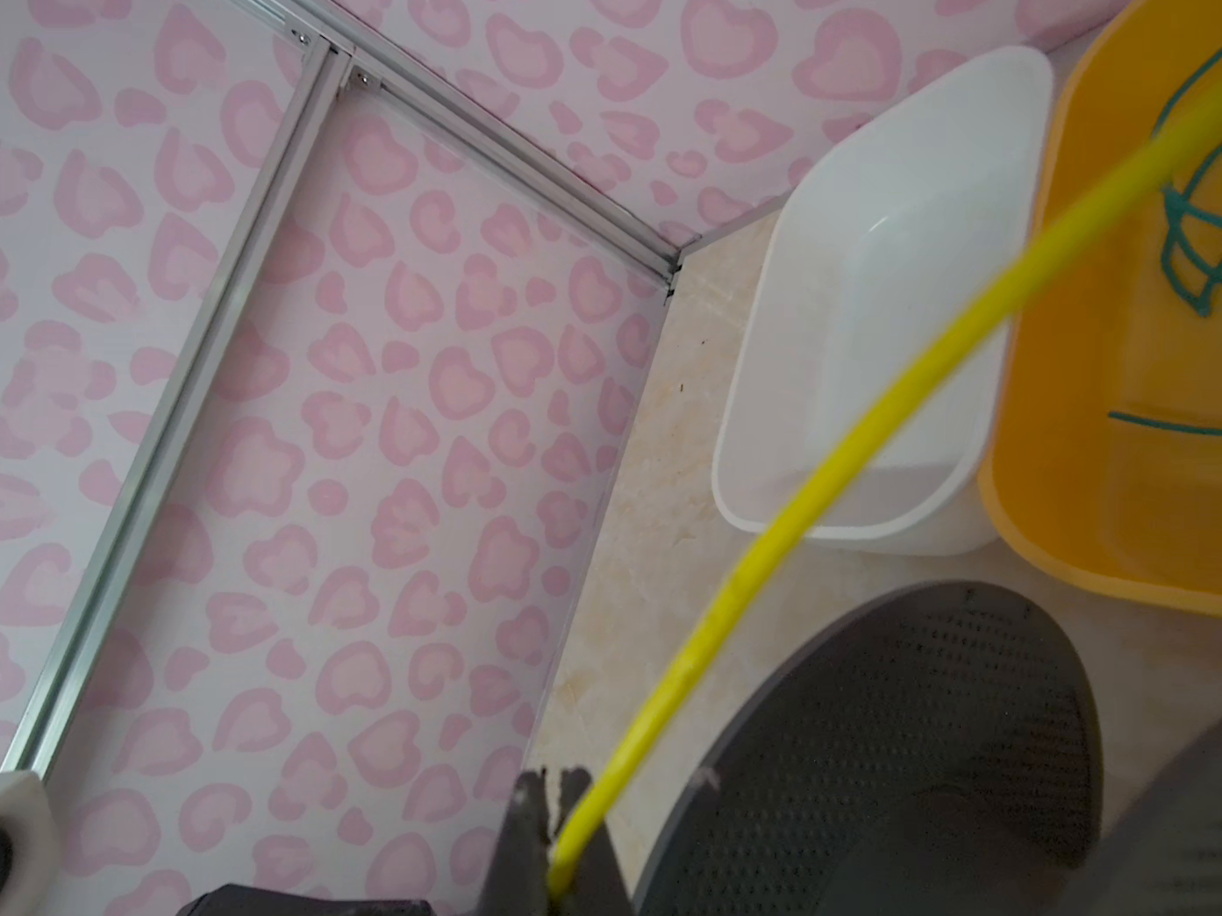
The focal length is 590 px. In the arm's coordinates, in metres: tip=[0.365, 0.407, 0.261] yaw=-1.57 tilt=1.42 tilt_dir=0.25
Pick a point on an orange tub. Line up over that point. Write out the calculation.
Orange tub: at (1082, 507)
Going straight down, the gripper lands at: (942, 895)
Offset right in the image ~ 0.053 m
Offset up in the image ~ 0.130 m
Image right, in the arm's axes = (cos(yaw), sin(yaw)) = (cos(-1.57), sin(-1.57)) = (0.001, -1.000)
Image up, in the arm's axes = (-sin(yaw), cos(yaw)) = (1.000, 0.001)
Move = offset right * image right + offset up * image up = 0.053 * (0.001, -1.000) + 0.130 * (1.000, 0.001) = (0.130, -0.053) m
Goal = tip + move = (0.365, 0.407) + (0.130, -0.053) = (0.495, 0.354) m
Length of the move = sqrt(0.130**2 + (-0.053)**2) = 0.140 m
Lined up already (within 0.02 m)? 0.140 >= 0.02, so no
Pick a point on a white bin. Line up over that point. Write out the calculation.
White bin: at (900, 226)
Going straight down, the gripper lands at: (942, 895)
Offset right in the image ~ 0.078 m (as if seen from straight overhead; perspective puts the point's pixel left of the landing spot)
Offset up in the image ~ 0.348 m
Image right, in the arm's axes = (cos(yaw), sin(yaw)) = (cos(-1.57), sin(-1.57)) = (0.001, -1.000)
Image up, in the arm's axes = (-sin(yaw), cos(yaw)) = (1.000, 0.001)
Move = offset right * image right + offset up * image up = 0.078 * (0.001, -1.000) + 0.348 * (1.000, 0.001) = (0.348, -0.078) m
Goal = tip + move = (0.365, 0.407) + (0.348, -0.078) = (0.713, 0.329) m
Length of the move = sqrt(0.348**2 + (-0.078)**2) = 0.357 m
Lined up already (within 0.02 m)? 0.357 >= 0.02, so no
